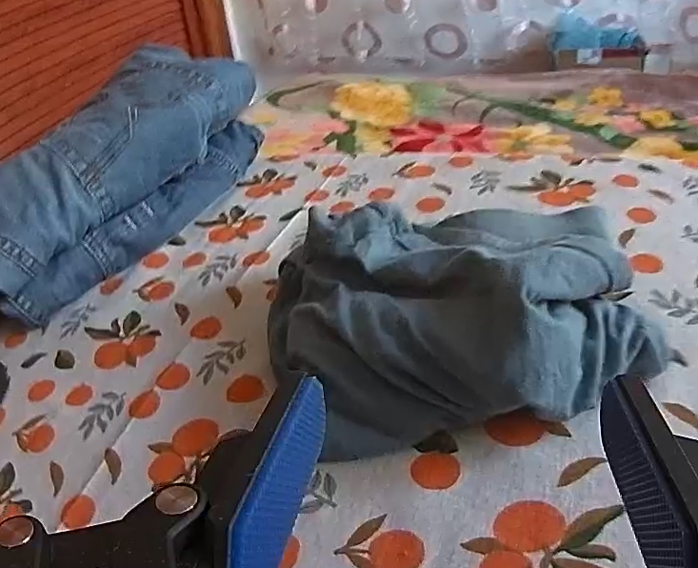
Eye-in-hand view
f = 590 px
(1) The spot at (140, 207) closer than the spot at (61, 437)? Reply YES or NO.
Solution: NO
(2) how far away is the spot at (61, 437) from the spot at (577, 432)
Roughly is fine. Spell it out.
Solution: Twenty-seven centimetres
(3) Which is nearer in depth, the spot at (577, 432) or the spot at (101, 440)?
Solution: The spot at (577, 432)
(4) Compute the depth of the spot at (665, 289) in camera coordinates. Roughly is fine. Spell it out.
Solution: Thirty centimetres
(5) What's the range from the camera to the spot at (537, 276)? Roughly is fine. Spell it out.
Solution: Twenty-three centimetres
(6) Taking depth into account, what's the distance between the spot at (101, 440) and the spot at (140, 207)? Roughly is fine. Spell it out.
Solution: Twenty-one centimetres
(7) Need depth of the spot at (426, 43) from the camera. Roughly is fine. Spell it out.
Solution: Two hundred five centimetres
